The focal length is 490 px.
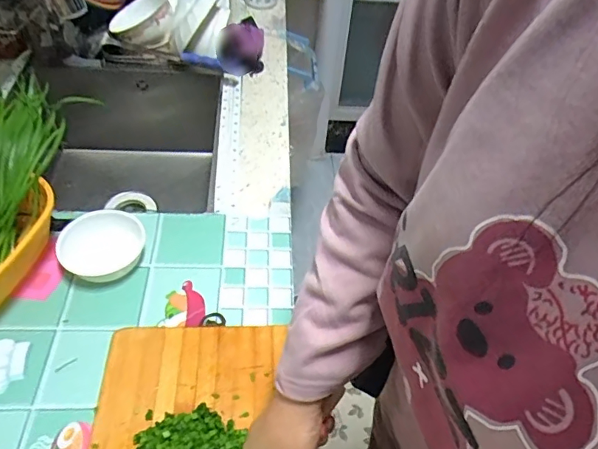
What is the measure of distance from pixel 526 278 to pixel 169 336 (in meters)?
0.488

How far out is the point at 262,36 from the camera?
1.034 metres

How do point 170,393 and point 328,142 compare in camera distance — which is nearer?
point 170,393

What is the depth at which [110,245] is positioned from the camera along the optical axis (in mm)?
670

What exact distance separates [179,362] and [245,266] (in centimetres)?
18.0

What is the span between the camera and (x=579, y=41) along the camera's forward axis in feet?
0.612

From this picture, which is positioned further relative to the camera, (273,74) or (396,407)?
(273,74)

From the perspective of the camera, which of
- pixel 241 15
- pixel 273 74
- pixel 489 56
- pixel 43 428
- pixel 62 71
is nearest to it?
pixel 489 56

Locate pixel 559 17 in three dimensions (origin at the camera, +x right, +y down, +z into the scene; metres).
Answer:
(0.101, -0.080, 0.189)

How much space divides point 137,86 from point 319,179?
1103 mm

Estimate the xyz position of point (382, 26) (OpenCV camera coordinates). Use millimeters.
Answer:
(348, -825, 2045)

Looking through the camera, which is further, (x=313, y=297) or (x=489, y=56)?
(x=313, y=297)

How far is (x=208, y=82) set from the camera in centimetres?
115.0

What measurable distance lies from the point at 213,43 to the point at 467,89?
84.3cm

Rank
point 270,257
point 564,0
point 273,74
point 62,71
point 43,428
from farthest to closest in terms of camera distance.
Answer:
point 273,74 > point 62,71 > point 270,257 > point 43,428 > point 564,0

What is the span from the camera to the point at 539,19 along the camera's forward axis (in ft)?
0.643

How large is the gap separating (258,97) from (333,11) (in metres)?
0.776

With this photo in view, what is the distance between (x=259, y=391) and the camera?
22.81 inches

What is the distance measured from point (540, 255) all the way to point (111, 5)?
3.148ft

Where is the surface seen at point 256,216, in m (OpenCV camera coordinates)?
(-0.068, -0.013, 0.781)

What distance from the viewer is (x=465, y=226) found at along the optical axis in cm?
22.9

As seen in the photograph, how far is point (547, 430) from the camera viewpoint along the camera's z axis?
20.1 centimetres

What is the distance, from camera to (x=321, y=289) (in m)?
0.422
